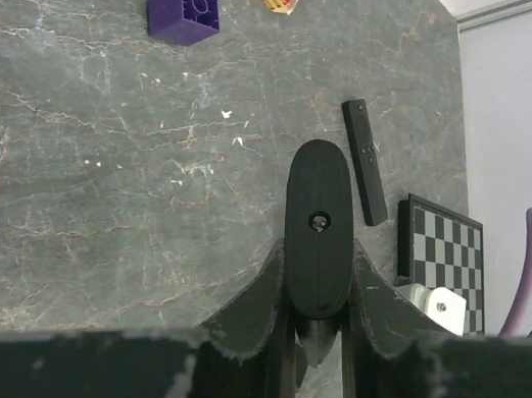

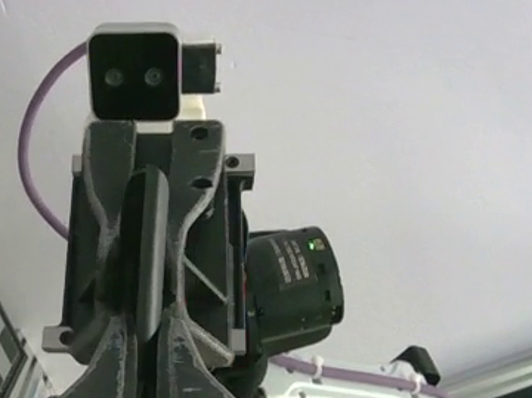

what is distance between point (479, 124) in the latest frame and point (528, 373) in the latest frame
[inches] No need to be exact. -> Approximately 13 in
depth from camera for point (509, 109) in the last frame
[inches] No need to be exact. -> Approximately 30 in
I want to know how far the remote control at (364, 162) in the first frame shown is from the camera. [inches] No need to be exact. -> Approximately 20 in
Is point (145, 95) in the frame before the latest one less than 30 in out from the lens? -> Yes
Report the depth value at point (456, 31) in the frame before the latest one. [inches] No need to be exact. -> Approximately 33 in
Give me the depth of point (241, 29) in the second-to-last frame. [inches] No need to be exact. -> Approximately 15 in
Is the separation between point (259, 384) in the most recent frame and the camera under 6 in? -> No
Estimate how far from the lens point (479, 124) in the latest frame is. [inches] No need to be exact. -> Approximately 30 in
